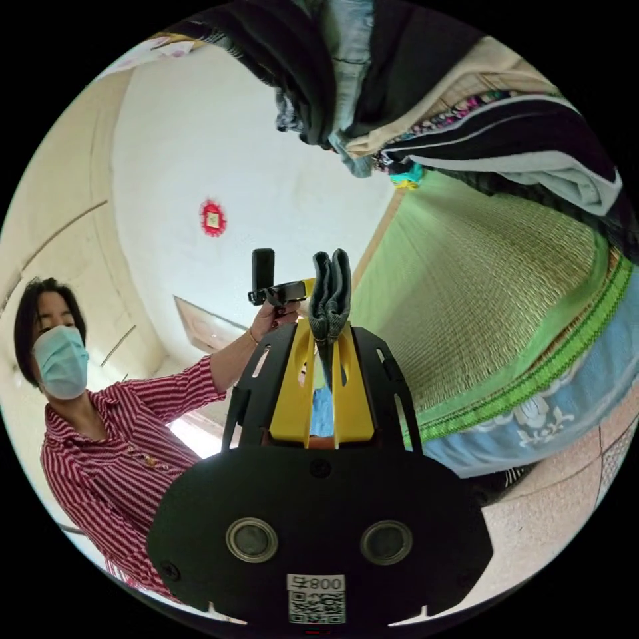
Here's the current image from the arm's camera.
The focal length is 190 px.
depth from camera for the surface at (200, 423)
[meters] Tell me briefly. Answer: That's 3.03 meters.
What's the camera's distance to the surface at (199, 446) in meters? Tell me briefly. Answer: Around 2.85 meters.
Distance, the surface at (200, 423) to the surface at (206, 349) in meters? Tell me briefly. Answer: Around 1.54 meters.
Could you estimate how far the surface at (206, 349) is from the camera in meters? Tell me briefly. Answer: Its depth is about 3.08 meters.
